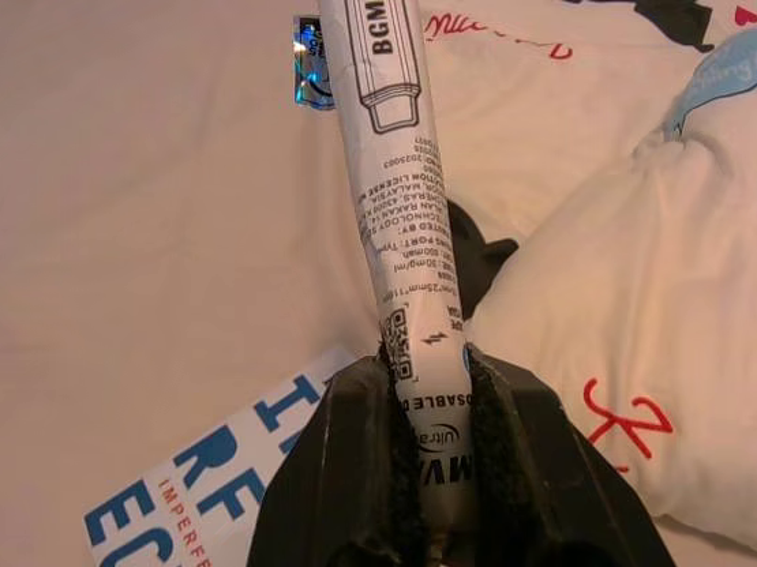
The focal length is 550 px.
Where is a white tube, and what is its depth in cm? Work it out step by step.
Position in the image: (373, 37)
Edge pixels: (370, 268), (451, 257)
Span in the image = sqrt((451 - 370)^2 + (268 - 257)^2) = 82 px
Actual span ≈ 1.4 cm
Depth = focal length * actual span / span in the image = 550 * 1.4 / 82 = 9.4 cm
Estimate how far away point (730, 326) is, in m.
0.261
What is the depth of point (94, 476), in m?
0.344
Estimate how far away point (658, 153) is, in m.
0.333
